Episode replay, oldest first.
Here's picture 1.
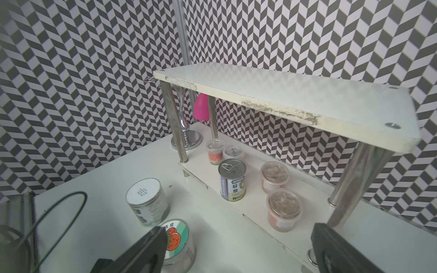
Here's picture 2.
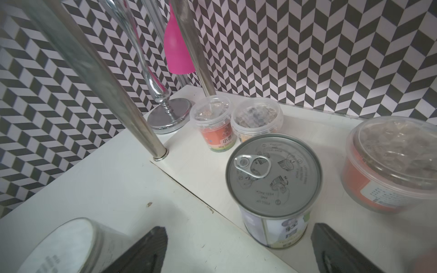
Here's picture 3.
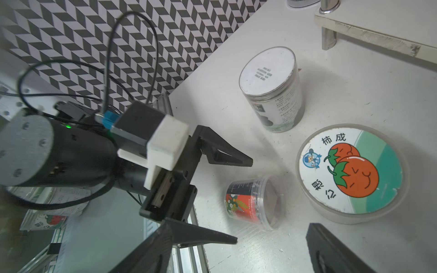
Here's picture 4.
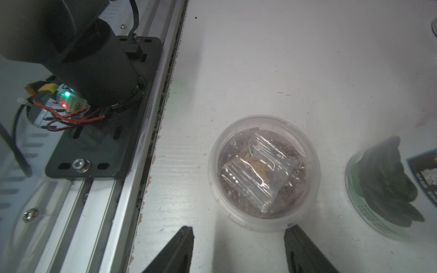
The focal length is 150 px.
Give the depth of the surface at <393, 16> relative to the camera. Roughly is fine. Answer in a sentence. The camera is 293 mm from the surface at <393, 16>.
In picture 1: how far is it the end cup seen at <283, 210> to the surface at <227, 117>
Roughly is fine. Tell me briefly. Looks like 532 mm.
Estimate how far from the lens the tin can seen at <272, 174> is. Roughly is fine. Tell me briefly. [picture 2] About 126 mm from the camera.
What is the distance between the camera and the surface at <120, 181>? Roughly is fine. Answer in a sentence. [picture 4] The camera is 151 mm from the surface at <120, 181>.
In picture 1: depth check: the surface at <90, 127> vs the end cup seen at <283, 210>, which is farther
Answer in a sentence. It's the surface at <90, 127>.
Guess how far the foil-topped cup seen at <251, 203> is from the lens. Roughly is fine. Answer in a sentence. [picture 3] That's 196 mm.
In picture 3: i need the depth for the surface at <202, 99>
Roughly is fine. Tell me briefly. Close to 433 mm.
